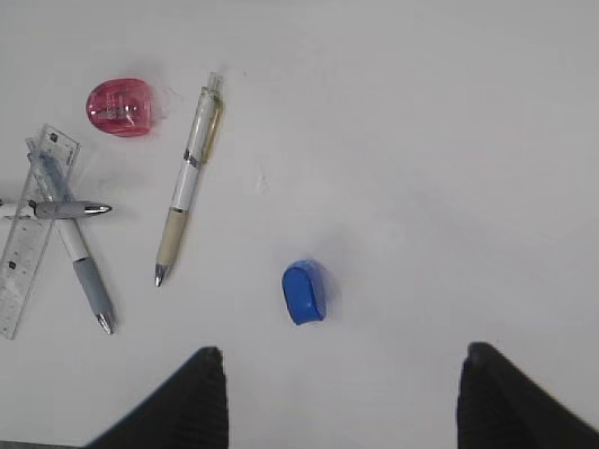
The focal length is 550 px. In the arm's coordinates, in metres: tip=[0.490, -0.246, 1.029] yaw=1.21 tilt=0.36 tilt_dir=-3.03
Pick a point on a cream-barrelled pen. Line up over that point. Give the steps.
Cream-barrelled pen: pixel (186, 182)
Going straight down, the gripper lands at: (395, 245)
Error right in the picture ≈ -0.141 m
Error up in the picture ≈ 0.042 m
Picture right, in the arm's axes = (cos(yaw), sin(yaw)) = (cos(1.21), sin(1.21)) = (0.353, 0.936)
Picture up, in the arm's axes = (-sin(yaw), cos(yaw)) = (-0.936, 0.353)
Move = error right × picture right + error up × picture up = -0.141 × (0.353, 0.936) + 0.042 × (-0.936, 0.353) = (-0.089, -0.117) m
New position = tip + move = (0.490, -0.246) + (-0.089, -0.117) = (0.401, -0.363) m
Distance to move = √((-0.089)² + (-0.117)²) = 0.147 m
Lined up already (within 0.02 m)? 0.147 ≥ 0.02, so no
